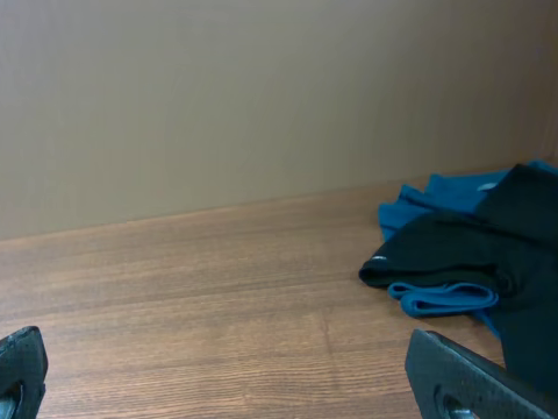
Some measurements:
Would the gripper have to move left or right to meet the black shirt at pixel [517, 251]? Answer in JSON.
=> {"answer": "right"}
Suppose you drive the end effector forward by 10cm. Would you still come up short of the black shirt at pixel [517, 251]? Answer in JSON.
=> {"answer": true}
